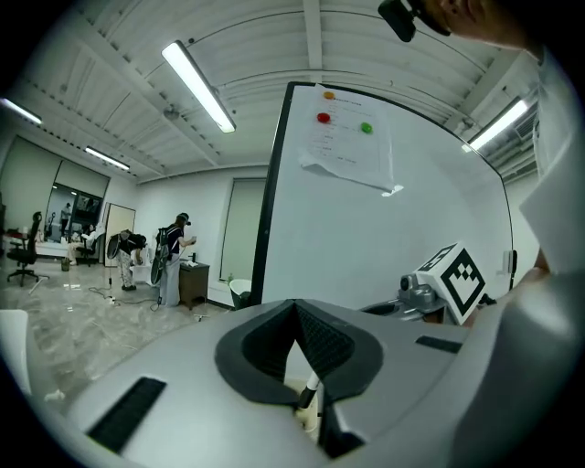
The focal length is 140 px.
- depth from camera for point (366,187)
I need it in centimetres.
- Roughly 24.5 cm.
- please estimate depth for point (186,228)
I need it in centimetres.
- Roughly 256.3 cm.
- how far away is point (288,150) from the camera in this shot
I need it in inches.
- Roughly 10.1 in.
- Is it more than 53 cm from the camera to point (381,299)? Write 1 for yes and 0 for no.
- 0
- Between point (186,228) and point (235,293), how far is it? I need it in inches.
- Roughly 82.8 in.
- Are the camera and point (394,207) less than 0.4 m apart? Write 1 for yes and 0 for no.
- 1
